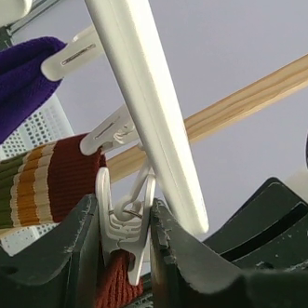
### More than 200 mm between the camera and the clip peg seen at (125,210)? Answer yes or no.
No

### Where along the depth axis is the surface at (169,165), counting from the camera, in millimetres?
133

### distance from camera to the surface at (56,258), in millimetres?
80

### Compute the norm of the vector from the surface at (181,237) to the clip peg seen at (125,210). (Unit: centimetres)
4.9

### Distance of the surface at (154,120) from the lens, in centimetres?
12.1

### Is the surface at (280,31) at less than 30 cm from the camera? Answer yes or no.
No

